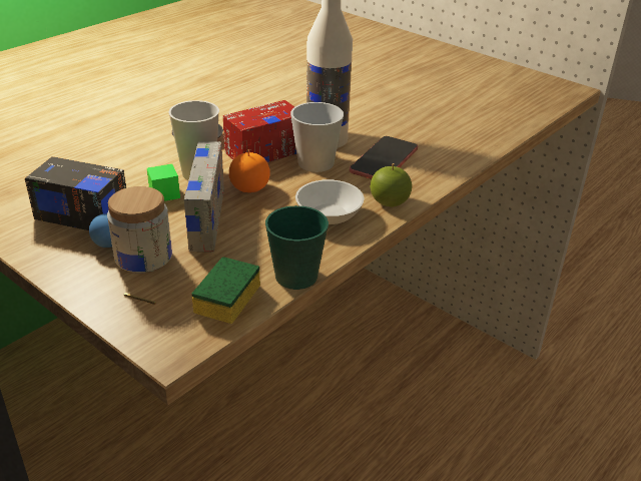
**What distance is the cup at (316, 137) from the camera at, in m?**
1.21 m

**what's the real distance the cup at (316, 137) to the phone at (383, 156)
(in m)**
0.14 m

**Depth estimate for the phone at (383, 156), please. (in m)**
1.29 m

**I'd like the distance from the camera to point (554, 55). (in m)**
1.60 m

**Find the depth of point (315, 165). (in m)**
1.25 m

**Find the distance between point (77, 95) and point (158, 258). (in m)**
0.62 m

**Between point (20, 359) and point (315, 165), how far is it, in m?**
1.13 m

